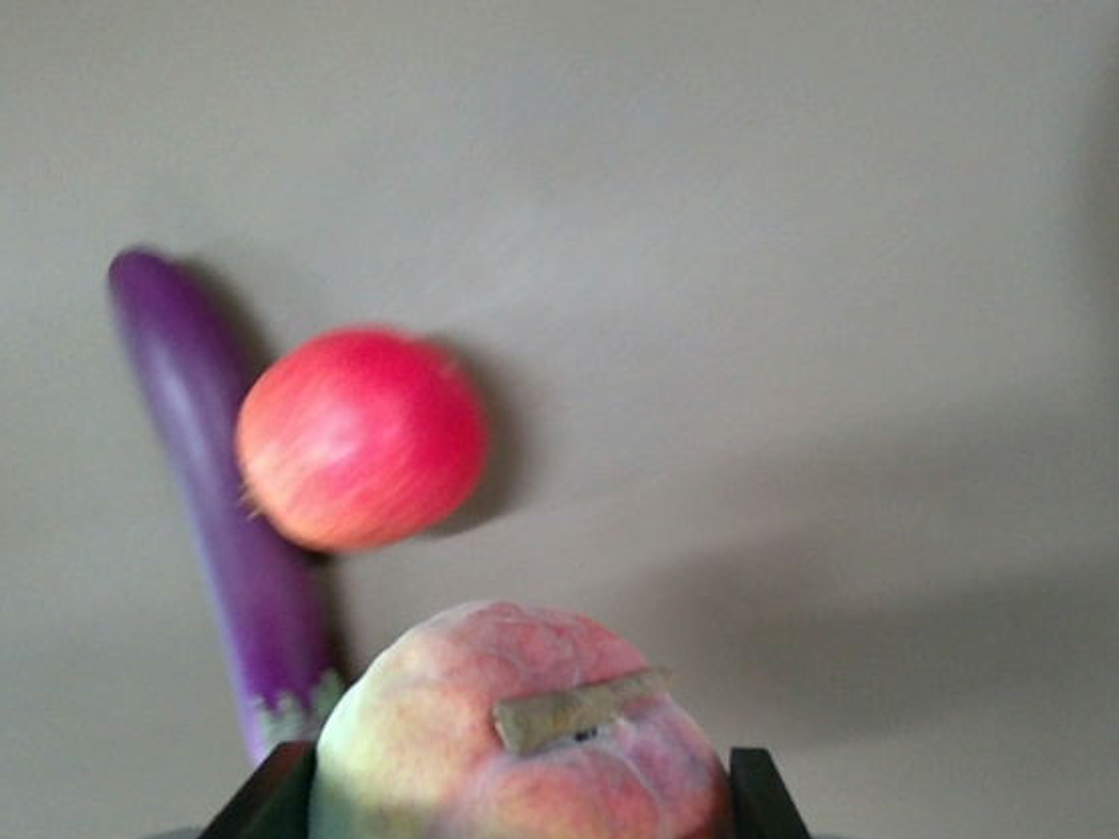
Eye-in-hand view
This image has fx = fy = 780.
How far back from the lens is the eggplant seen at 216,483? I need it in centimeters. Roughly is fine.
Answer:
Roughly 28 centimeters.
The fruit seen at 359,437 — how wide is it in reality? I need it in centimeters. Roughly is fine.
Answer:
Something like 8 centimeters.
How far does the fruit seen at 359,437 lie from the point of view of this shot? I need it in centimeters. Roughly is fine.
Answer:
The camera is 24 centimeters from the fruit seen at 359,437.
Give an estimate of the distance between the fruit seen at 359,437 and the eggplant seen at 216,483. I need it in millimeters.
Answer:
That's roughly 83 millimeters.
